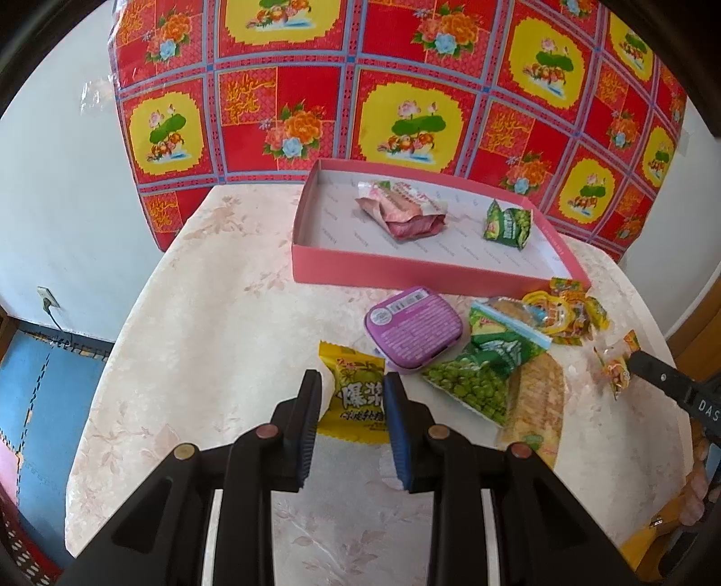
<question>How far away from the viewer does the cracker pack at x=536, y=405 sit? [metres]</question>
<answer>~0.123 m</answer>
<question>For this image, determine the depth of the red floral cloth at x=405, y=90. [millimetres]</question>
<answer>~219 mm</answer>
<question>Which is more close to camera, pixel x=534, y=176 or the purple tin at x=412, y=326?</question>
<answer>the purple tin at x=412, y=326</answer>
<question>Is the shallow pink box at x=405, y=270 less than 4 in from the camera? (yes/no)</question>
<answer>no</answer>
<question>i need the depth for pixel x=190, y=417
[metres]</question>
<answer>~0.123 m</answer>
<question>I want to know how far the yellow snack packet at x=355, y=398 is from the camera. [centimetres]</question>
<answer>~10.9 cm</answer>
